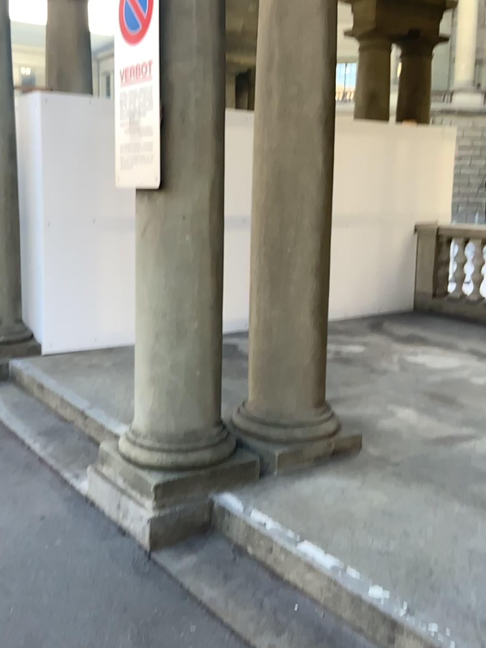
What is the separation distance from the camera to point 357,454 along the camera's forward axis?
365cm

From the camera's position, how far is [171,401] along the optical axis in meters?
3.27

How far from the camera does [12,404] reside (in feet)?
16.0

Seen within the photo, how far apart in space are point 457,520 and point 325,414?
97 cm

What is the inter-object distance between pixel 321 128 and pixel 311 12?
0.55 meters

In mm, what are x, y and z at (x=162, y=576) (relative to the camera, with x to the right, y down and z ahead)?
(-315, 980, 2808)

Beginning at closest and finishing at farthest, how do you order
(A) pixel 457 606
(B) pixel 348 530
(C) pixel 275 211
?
(A) pixel 457 606 < (B) pixel 348 530 < (C) pixel 275 211

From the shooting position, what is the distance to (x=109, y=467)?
137 inches

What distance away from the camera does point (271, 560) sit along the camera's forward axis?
2914 mm

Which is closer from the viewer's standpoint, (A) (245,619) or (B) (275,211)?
(A) (245,619)

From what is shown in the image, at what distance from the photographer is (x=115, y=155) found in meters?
3.23

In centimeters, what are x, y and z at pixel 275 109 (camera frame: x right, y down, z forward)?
(16, -105, 342)

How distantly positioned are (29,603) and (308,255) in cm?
199

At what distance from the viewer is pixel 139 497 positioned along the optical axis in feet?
10.5

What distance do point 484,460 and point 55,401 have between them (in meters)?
2.62

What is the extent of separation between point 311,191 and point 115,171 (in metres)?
0.97

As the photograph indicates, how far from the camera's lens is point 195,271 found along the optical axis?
319cm

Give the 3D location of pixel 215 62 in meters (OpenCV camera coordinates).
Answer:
(-0.12, -1.15, 3.07)

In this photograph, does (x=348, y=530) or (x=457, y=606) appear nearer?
(x=457, y=606)

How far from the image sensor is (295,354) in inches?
144

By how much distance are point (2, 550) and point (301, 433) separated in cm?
147

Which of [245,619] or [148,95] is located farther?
[148,95]

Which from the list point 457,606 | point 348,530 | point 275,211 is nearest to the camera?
point 457,606
